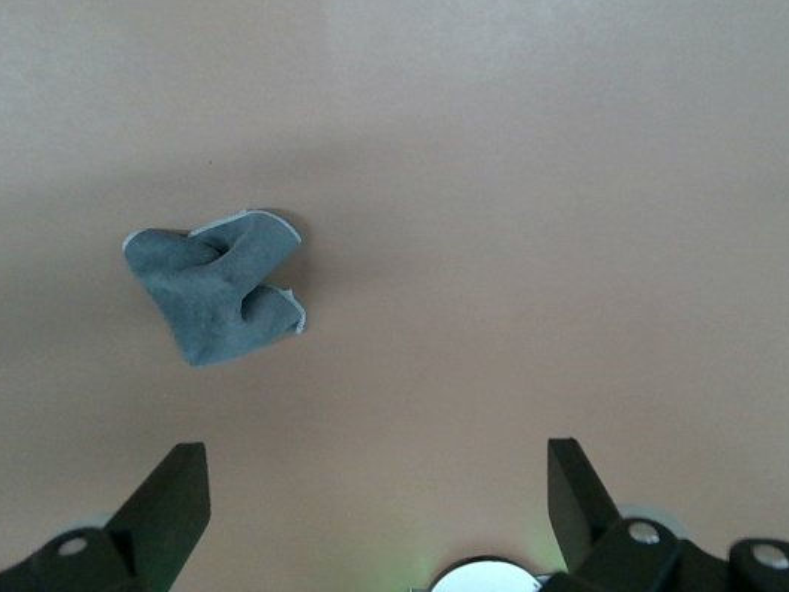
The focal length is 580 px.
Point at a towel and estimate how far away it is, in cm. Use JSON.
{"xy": [203, 275], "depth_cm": 52.2}
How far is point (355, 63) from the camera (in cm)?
52.9
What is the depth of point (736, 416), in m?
0.646
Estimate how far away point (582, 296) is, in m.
0.600
